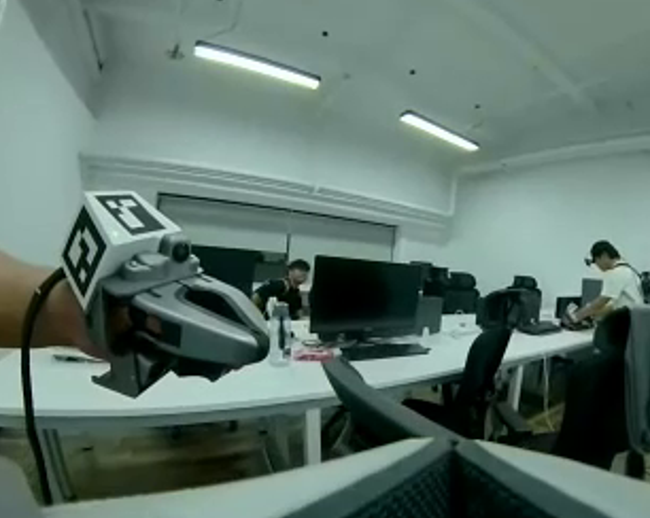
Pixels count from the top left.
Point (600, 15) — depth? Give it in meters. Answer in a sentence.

The image puts point (600, 15) at a depth of 1.87 meters.

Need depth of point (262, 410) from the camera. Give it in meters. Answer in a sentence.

Point (262, 410) sits 1.13 meters from the camera.

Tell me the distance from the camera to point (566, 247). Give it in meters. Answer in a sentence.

The camera sees point (566, 247) at a depth of 3.54 meters.

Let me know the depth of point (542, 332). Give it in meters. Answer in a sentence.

Point (542, 332) appears at a camera distance of 2.20 meters.

